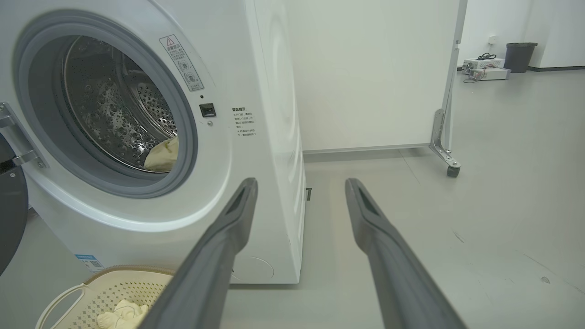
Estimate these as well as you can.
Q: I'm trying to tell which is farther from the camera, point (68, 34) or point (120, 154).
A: point (120, 154)
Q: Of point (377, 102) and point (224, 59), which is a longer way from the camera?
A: point (377, 102)
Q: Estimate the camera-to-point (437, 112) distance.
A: 38.1in
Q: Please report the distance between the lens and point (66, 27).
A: 12.2in
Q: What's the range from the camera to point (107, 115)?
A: 23.3in
